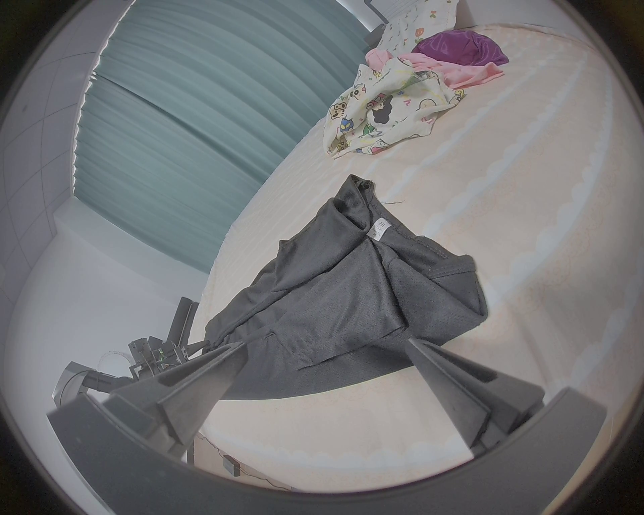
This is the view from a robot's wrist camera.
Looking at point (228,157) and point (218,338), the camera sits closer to point (218,338).
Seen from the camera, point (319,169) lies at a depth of 425 mm.
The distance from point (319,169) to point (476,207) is 391 mm.
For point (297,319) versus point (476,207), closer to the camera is point (476,207).
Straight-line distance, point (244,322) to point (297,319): 170 mm.
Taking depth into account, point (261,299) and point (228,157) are 1621 mm apart.
